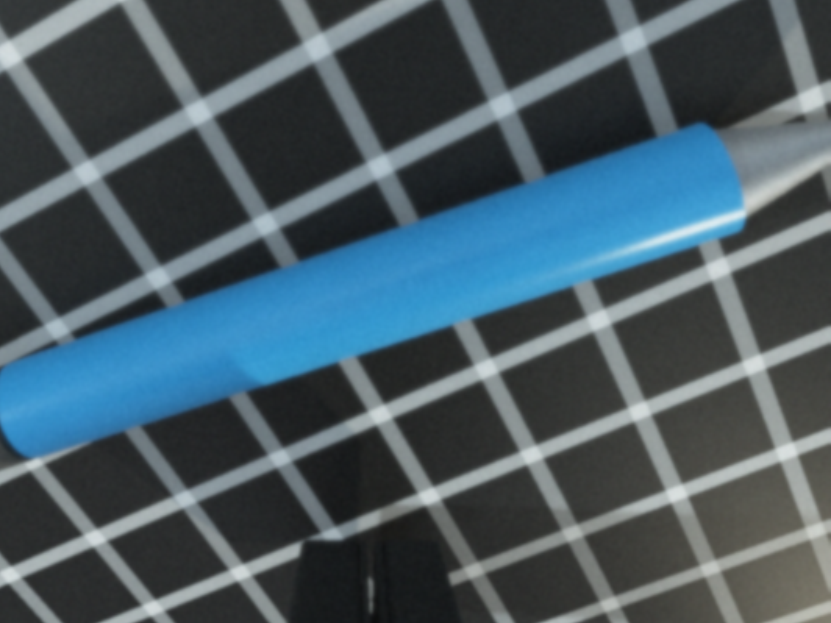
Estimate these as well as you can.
Input: From the jaws, how far left or right is point [235, 33]?
Output: left: 1.4 centimeters
Input: you're the gripper. is the marker near [372, 294] less than 2 centimeters from your fingertips?
[a] Yes [b] No
Output: b
Input: Along the gripper's pointing direction, how far is the fingertip plane from point [235, 33]?
Output: 0.7 centimeters
